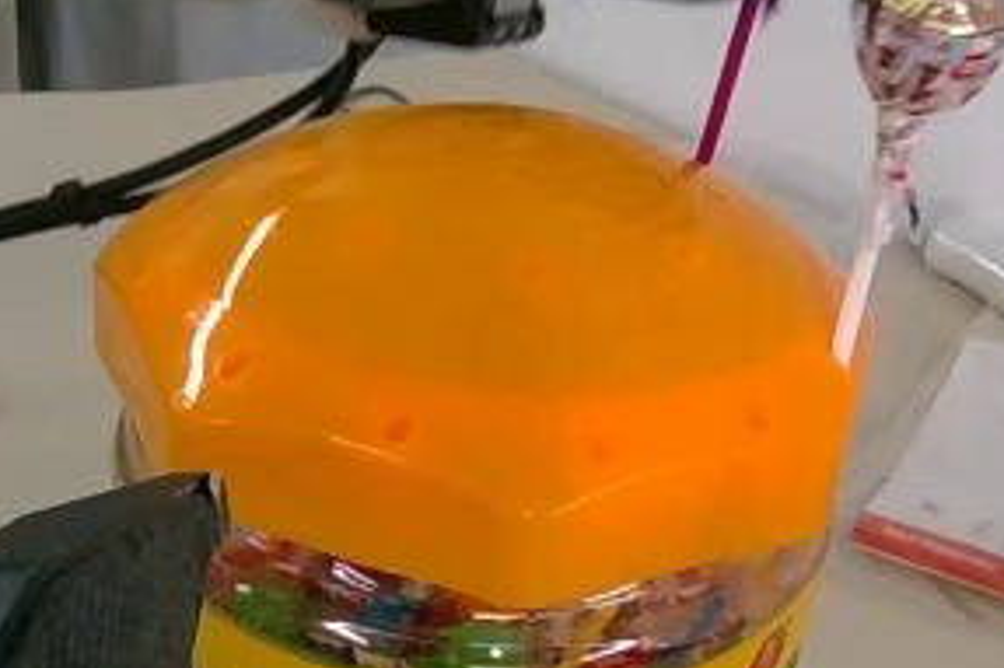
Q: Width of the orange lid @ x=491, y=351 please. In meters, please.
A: 0.133 meters
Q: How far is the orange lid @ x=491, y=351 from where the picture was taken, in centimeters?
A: 21.5 centimeters
